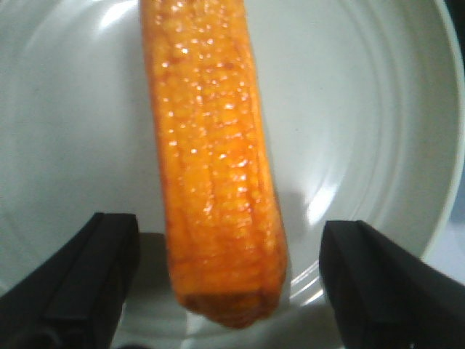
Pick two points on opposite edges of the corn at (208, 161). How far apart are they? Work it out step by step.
Actual size ≈ 3.3 cm
Endpoints: (160, 167), (266, 155)
Apparent size = sqrt((266 - 160)^2 + (167 - 155)^2) = 107 px
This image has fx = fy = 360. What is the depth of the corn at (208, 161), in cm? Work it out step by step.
Depth = focal length * actual size / apparent size = 360 * 3.3 / 107 = 11.1 cm
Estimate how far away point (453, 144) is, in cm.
13.3
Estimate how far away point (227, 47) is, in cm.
11.0
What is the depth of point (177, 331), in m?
0.138
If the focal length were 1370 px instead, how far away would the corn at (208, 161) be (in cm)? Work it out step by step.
Depth = focal length * actual size / apparent size = 1370 * 3.3 / 107 = 42.3 cm
